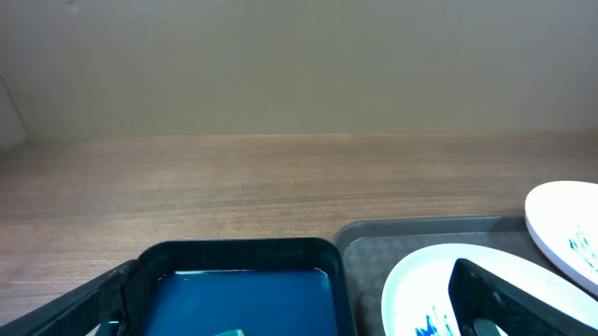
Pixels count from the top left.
[INFO] the grey tray at pixel x=421, y=229 from gripper fingertips: 30.1 centimeters
